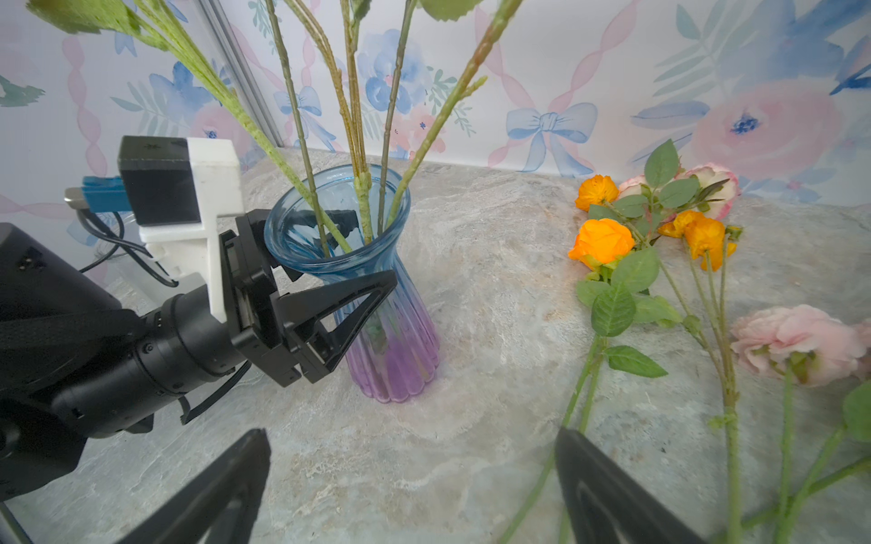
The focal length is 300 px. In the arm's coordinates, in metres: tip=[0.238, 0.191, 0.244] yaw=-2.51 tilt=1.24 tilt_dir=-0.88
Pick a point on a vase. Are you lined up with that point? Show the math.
Vase: pixel (405, 339)
Going straight down, the gripper lands at: (452, 533)
Gap right in the picture ≈ -0.028 m
Gap up in the picture ≈ 0.127 m
Picture right, in the arm's axes = (cos(yaw), sin(yaw)) = (cos(-2.51), sin(-2.51)) = (-0.807, -0.590)
Picture up, in the arm's axes = (-sin(yaw), cos(yaw)) = (0.590, -0.807)
Move = gap right * picture right + gap up * picture up = -0.028 * (-0.807, -0.590) + 0.127 * (0.590, -0.807) = (0.098, -0.086) m
New position = tip + move = (0.238, 0.191) + (0.098, -0.086) = (0.336, 0.105) m
Length of the move = sqrt(0.098^2 + (-0.086)^2) = 0.130 m
Lined up (within 0.02 m)? 0.130 >= 0.02, so no
